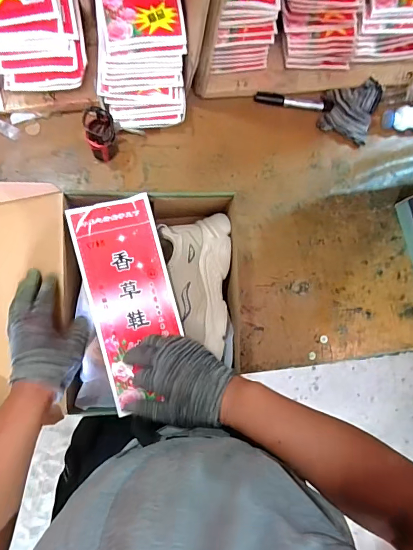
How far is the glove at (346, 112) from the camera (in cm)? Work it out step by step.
Edges: (371, 77), (348, 140)
Physical size parallel to the image plane ≈ 12.2 cm
Size in the image = √((371 − 348)² + (140 − 77)²) = 67 px
Focal length ≈ 380 px
Depth = focal length × physical size / size in the image = 380 × 12.2 / 67 = 69.2 cm
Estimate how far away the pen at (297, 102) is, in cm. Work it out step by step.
Edges: (253, 97), (332, 107)
Physical size parallel to the image plane ≈ 14.4 cm
Size in the image = √((332 − 253)² + (107 − 97)²) = 80 px
Depth = focal length × physical size / size in the image = 380 × 14.4 / 80 = 68.4 cm
